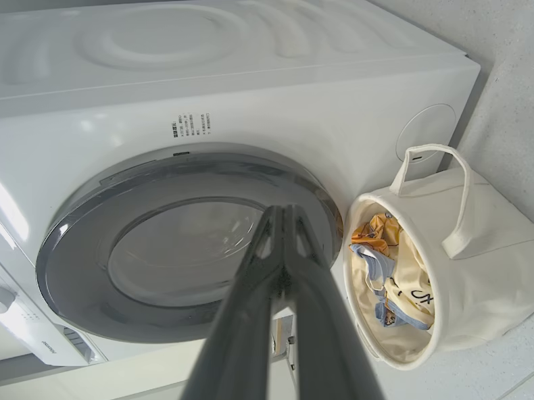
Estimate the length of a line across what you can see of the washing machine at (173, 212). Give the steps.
Real span ≈ 66.4 cm
Endpoints: (157, 3), (183, 341)
Apparent span = √((183 − 157)² + (341 − 3)²) = 339 px
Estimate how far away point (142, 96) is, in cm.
39.3
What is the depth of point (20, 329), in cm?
59.0
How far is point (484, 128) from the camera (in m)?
0.56
